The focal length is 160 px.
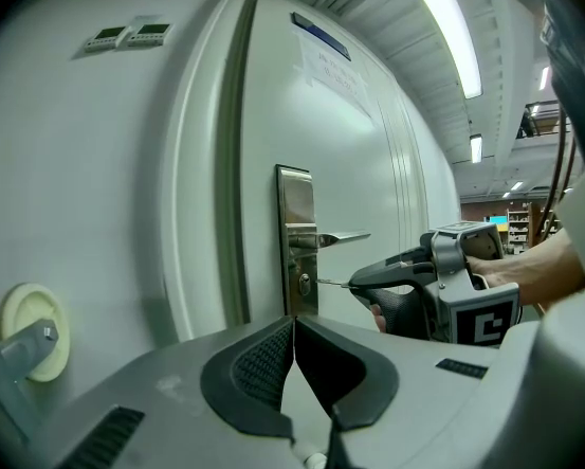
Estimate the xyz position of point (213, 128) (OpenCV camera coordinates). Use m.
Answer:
(-0.118, -0.160, 0.201)

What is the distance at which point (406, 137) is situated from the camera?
0.688 metres

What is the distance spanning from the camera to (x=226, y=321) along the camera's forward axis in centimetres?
20.7

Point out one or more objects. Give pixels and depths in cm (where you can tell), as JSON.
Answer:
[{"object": "keyhole", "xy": [305, 283], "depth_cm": 26.1}, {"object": "thin metal key", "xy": [336, 283]}]

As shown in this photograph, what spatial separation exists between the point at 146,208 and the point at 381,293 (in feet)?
1.056

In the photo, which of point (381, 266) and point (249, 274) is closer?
point (381, 266)

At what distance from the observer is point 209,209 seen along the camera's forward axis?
203mm

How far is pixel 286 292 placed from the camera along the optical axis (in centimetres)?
24.6

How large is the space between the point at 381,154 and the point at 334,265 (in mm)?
428

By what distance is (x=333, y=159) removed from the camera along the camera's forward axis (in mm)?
327

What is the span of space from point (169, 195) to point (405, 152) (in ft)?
2.998

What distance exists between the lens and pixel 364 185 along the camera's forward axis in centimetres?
39.2

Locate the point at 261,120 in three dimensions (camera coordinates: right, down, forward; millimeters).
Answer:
(-51, -194, 235)

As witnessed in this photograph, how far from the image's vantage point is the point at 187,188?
0.187 metres

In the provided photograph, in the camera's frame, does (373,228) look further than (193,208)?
Yes

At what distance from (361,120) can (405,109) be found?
29.24 inches

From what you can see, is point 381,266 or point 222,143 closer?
point 381,266

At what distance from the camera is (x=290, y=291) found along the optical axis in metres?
0.247
